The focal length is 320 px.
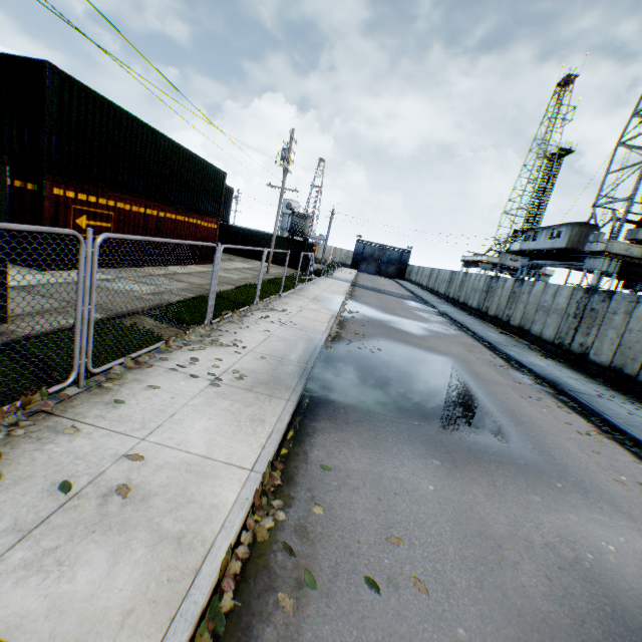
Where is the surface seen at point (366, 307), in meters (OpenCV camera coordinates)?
(2.76, -0.82, 19.44)

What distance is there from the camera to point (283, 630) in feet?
7.91

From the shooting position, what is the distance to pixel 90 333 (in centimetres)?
444

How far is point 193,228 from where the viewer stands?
18.6 m

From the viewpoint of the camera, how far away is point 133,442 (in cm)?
371

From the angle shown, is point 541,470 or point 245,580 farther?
point 541,470

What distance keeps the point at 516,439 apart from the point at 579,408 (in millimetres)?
4397

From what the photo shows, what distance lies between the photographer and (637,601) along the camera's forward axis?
3.33 metres

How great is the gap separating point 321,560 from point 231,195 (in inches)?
1145

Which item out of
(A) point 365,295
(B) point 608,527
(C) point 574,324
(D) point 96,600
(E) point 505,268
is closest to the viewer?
(D) point 96,600

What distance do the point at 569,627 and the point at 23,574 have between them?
448 cm

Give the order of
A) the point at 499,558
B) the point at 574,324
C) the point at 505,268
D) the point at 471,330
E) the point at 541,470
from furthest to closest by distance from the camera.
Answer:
1. the point at 505,268
2. the point at 471,330
3. the point at 574,324
4. the point at 541,470
5. the point at 499,558

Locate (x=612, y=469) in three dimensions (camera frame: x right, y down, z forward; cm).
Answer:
(546, 279, 601)

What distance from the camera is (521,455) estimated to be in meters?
5.78

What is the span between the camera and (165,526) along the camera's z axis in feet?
9.18

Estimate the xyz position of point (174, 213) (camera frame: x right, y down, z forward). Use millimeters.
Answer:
(-7561, -5548, 16516)

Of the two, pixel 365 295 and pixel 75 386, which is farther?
pixel 365 295

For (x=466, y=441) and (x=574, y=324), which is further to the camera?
(x=574, y=324)

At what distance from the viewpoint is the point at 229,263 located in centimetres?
2516

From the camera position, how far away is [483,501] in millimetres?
4348

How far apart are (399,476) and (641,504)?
4.12 metres

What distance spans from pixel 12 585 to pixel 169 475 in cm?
130

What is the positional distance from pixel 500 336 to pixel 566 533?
15.9 m
